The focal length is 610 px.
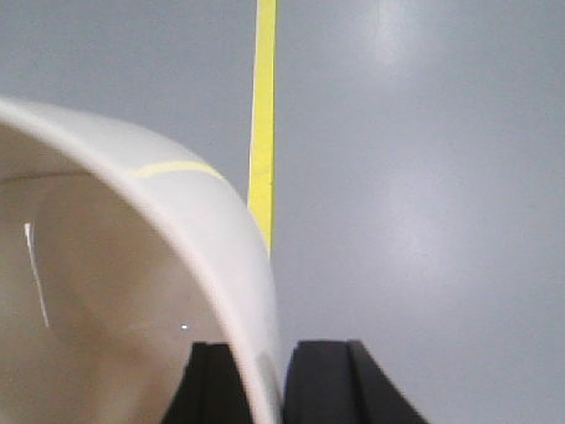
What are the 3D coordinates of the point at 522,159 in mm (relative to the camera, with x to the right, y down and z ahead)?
(541, -118, 1401)

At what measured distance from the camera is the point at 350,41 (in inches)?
67.04

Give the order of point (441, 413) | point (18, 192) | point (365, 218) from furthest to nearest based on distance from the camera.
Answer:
point (365, 218)
point (441, 413)
point (18, 192)

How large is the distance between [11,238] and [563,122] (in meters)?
1.501

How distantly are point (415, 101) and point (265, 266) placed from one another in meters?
1.465

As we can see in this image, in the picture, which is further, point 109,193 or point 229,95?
point 229,95

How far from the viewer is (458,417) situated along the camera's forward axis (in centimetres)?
104.1

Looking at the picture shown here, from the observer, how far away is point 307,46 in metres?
1.693

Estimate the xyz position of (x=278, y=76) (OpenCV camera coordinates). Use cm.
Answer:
(-0.9, -35.6, 161.8)

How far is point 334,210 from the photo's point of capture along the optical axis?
1.327 m

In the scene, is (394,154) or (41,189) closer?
(41,189)

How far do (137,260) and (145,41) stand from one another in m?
1.649

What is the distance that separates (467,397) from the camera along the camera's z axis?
106.1 centimetres

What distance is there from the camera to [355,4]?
71.40 inches

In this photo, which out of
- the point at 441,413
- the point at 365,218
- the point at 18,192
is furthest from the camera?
the point at 365,218

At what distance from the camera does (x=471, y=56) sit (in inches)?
64.62

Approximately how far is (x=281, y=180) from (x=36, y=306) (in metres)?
1.204

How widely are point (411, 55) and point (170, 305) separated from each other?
1577 mm

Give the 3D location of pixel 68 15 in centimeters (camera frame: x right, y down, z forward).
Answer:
(-62.8, -57.8, 182.1)

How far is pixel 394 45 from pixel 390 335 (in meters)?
0.879

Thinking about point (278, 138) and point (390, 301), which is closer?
point (390, 301)

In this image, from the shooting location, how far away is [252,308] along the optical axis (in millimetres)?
110

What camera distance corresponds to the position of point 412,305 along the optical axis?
1.175m
